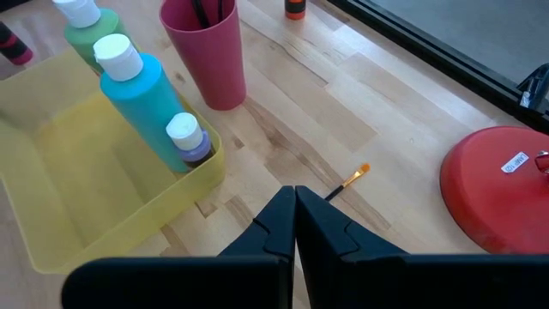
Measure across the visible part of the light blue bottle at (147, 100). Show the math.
Real span ≈ 4.8 cm
Edge pixels: (126, 119), (169, 82)
Span in the image = sqrt((169 - 126)^2 + (119 - 82)^2) = 57 px
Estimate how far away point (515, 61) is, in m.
1.477
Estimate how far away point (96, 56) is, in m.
0.193
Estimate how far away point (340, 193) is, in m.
0.304
